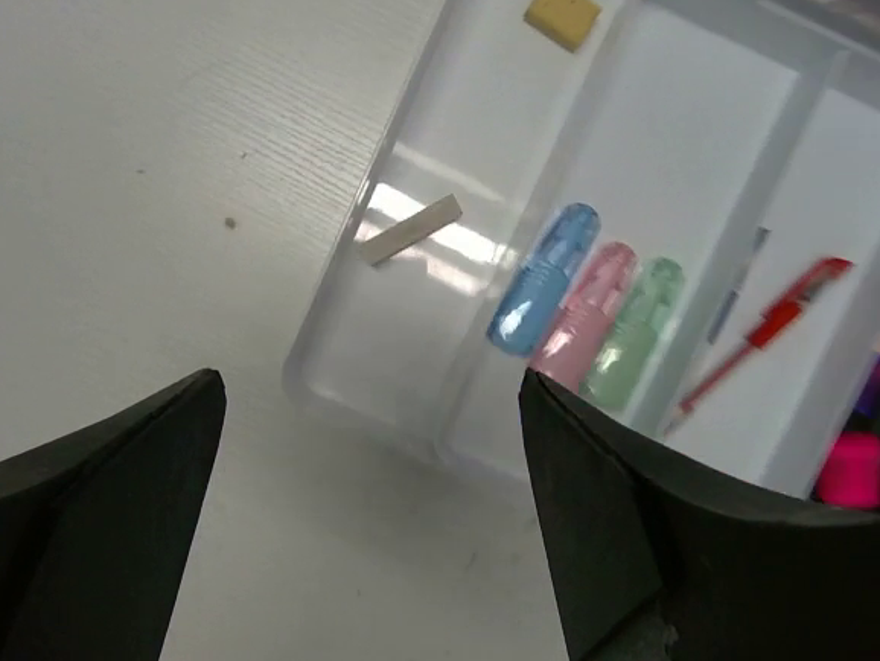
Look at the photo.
Operator: Operator question: is the small tan eraser @ (559, 12) on the right of the gripper? (Y/N)
Robot: Y
Operator: Operator question: is the red pen @ (803, 293) on the right of the gripper? (Y/N)
Robot: Y
Operator: Operator question: is the blue pen @ (529, 305) on the right of the gripper? (Y/N)
Robot: Y
Operator: How far must the end effector move forward until its tips are level with the red pen @ (803, 293) (cm)? Digits only.
Robot: 13.0
Operator: Looking down the gripper's axis, how far ahead of the tips is the blue pen @ (529, 305) (cm)? Digits only.
Robot: 11.9
